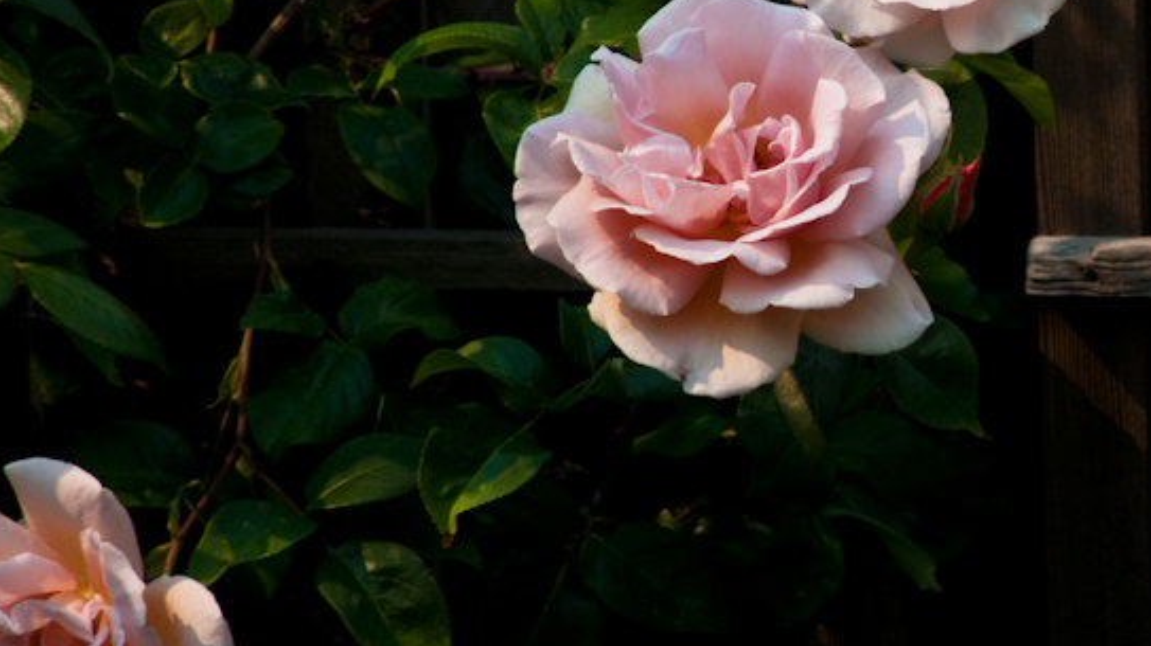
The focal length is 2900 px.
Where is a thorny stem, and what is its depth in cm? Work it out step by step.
Location: (236, 399)
Endpoints: (170, 572), (266, 208)
Apparent span = √((266 - 170)² + (572 - 208)²) = 376 px
Actual span ≈ 10.0 cm
Depth = focal length × actual span / apparent span = 2900 × 10.0 / 376 = 77.1 cm
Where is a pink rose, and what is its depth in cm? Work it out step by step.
Location: (732, 191)
Endpoints: (516, 187), (910, 195)
Apparent span = √((910 - 516)² + (195 - 187)²) = 394 px
Actual span ≈ 8.2 cm
Depth = focal length × actual span / apparent span = 2900 × 8.2 / 394 = 60.4 cm
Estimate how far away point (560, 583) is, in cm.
75.2
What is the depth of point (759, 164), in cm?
61.1
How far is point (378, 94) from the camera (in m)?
0.783
